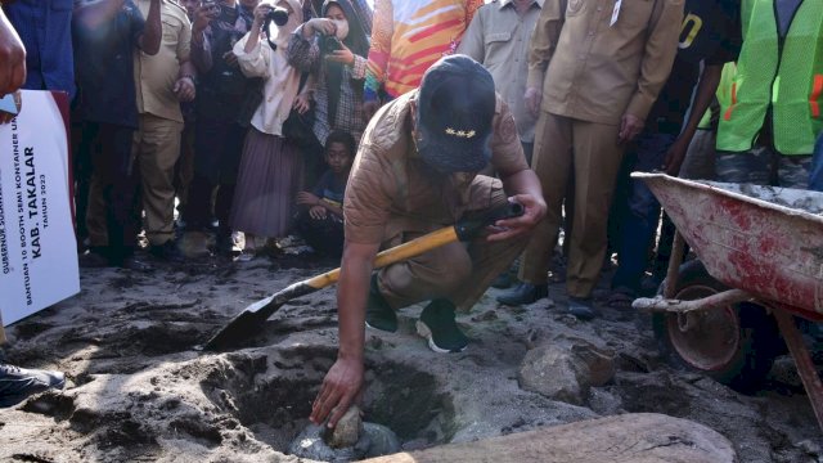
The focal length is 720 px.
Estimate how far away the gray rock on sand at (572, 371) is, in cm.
275.8
